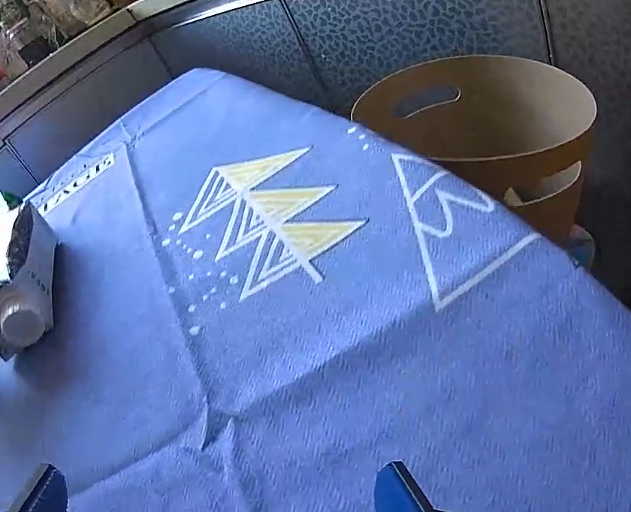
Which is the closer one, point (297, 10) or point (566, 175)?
point (566, 175)

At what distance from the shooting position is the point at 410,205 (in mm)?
224

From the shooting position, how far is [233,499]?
0.15 metres

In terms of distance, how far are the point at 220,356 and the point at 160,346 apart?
1.48 inches

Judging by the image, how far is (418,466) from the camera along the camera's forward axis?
0.471ft

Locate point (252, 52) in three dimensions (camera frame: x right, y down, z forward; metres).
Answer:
(-0.092, -0.363, 0.755)

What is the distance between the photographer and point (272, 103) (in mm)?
367

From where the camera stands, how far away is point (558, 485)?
123mm

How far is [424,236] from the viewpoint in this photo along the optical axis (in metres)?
0.21

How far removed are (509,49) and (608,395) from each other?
0.48 meters

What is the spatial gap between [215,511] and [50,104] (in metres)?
0.86

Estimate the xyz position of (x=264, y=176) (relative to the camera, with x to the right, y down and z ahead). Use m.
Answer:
(-0.031, -0.052, 0.293)

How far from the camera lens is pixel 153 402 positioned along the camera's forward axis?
0.638ft

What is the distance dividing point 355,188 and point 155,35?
82.4 centimetres

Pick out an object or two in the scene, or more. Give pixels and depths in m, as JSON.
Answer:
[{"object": "tan bin", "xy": [489, 137], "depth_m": 0.469}]

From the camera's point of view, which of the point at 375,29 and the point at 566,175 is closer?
the point at 566,175

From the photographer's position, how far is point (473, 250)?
19.4 cm

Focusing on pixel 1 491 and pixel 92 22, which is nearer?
pixel 1 491
